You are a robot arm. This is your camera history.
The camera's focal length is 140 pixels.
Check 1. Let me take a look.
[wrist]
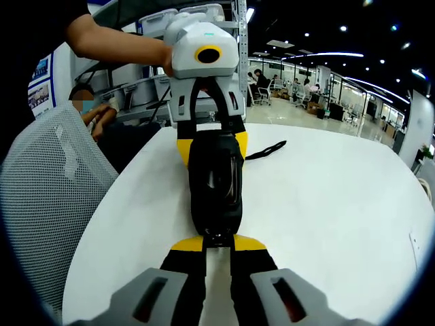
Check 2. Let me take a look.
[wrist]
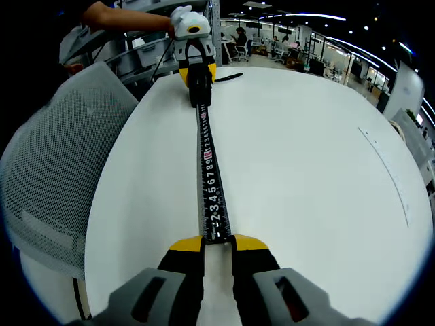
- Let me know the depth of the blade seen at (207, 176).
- 156 millimetres
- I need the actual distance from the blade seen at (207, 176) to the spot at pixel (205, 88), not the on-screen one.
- 186 millimetres
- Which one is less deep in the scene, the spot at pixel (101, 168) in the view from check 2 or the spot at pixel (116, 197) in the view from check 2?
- The spot at pixel (116, 197) in the view from check 2
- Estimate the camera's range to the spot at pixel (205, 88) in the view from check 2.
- 244 millimetres
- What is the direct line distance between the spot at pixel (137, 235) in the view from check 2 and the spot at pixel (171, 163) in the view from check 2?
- 100 millimetres
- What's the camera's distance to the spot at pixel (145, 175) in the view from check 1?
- 222 millimetres
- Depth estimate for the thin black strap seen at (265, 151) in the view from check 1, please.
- 264 millimetres
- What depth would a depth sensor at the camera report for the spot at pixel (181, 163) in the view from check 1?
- 246 millimetres
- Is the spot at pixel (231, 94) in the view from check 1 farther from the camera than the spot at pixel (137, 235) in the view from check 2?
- Yes
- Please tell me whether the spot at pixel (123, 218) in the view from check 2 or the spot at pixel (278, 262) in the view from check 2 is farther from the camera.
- The spot at pixel (123, 218) in the view from check 2
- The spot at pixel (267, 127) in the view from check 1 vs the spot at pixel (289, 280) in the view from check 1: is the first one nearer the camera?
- No
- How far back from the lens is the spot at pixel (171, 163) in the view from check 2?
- 182 millimetres
